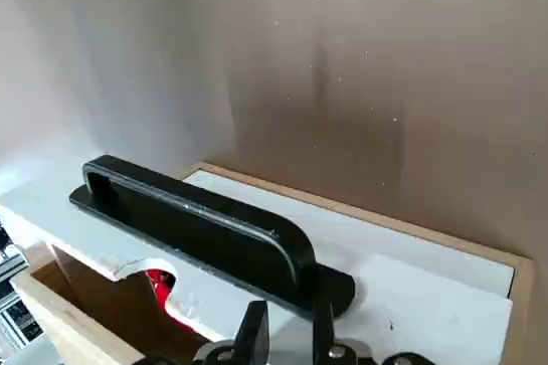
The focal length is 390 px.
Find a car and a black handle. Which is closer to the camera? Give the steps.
Car: at (158, 288), depth ≈ 25.5 cm
Black handle: at (206, 231), depth ≈ 21.7 cm
Compare the depths: 21.7 < 25.5
Closer to the camera: black handle
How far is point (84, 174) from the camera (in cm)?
24.5
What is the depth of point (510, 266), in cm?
28.0
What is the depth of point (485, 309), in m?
0.180
